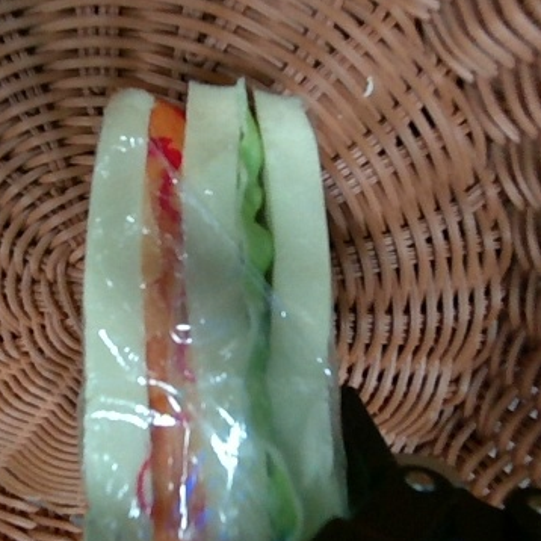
1. wrist camera vertical offset from the tool axis to the sandwich near (213, 337)
Up: 3.6 centimetres
2. sideways offset the sandwich near (213, 337) vs gripper
Right: 1.4 centimetres
